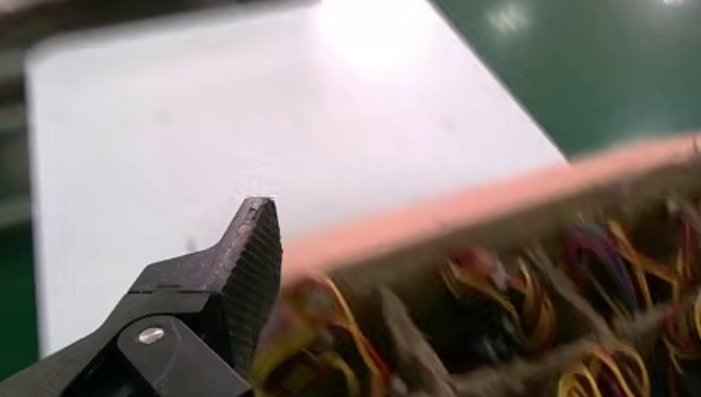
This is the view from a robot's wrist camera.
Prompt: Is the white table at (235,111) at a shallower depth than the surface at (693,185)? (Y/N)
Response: N

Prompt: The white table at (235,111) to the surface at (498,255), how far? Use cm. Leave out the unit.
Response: 46.9

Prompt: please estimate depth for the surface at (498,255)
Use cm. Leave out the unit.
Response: 38.0

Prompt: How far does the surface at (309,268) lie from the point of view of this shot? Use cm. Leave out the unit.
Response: 36.0

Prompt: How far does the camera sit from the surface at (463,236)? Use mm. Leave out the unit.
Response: 373

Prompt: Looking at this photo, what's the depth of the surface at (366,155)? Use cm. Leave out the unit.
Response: 71.8

